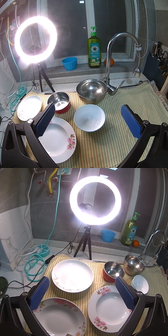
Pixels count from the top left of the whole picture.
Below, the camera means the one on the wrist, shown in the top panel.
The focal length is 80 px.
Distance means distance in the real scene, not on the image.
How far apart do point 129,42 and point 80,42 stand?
1.431 ft

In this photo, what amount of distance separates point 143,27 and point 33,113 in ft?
2.977

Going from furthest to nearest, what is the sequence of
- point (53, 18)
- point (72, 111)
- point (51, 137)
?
point (53, 18) > point (72, 111) > point (51, 137)

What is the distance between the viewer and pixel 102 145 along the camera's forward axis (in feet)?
0.717

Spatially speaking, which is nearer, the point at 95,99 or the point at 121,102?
the point at 95,99

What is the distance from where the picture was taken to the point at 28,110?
1.167ft

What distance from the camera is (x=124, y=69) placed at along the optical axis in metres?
0.539

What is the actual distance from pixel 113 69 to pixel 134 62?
274 mm

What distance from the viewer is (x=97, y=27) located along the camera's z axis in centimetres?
48.0

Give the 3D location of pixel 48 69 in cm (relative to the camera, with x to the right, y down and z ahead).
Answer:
(-30.5, -12.2, 62.1)

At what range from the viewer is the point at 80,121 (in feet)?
0.893

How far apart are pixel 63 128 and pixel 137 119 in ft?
0.916

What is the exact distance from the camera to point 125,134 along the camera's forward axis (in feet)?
0.765

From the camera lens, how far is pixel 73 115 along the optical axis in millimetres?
333

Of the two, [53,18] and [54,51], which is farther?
[54,51]

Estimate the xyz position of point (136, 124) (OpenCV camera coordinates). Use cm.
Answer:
(5.3, 4.2, 6.1)

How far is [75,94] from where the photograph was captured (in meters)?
0.447
